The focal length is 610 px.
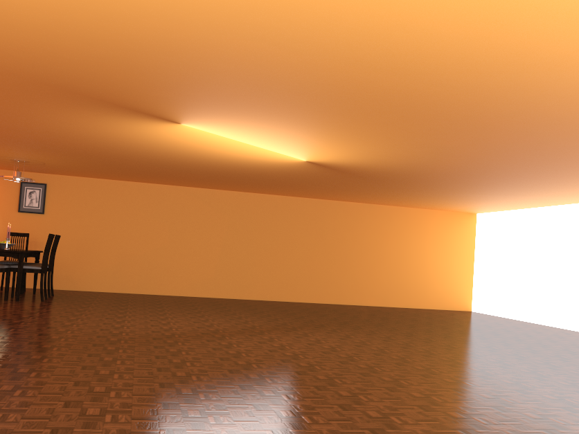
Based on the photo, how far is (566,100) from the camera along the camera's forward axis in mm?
3538

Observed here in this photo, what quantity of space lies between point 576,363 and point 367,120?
8.93 ft

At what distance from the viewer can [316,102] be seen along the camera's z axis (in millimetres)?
3980

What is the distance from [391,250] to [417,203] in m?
1.09

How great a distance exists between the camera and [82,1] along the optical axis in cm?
259

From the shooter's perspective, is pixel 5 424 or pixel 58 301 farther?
pixel 58 301

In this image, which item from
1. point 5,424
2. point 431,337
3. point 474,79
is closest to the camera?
point 5,424

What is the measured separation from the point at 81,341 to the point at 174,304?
3.63 m

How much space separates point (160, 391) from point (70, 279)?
6690 mm

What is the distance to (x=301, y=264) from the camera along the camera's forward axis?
1003 cm

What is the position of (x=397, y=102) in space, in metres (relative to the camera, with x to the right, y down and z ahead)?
(0.67, -0.71, 3.83)

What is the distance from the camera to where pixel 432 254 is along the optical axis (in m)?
10.6

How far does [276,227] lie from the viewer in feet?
32.7

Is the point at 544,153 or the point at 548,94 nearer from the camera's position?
the point at 548,94

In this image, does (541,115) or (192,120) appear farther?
(192,120)

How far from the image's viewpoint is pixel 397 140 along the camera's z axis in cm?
501

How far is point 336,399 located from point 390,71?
172 centimetres

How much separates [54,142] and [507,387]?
4.83 meters

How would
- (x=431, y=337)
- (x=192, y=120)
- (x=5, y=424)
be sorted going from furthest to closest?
1. (x=431, y=337)
2. (x=192, y=120)
3. (x=5, y=424)

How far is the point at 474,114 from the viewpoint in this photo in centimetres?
401

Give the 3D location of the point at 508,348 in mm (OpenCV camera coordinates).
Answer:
(2049, 1234, 5745)

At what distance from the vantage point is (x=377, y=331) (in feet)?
21.0

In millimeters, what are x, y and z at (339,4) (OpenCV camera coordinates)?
(196, -840, 2446)
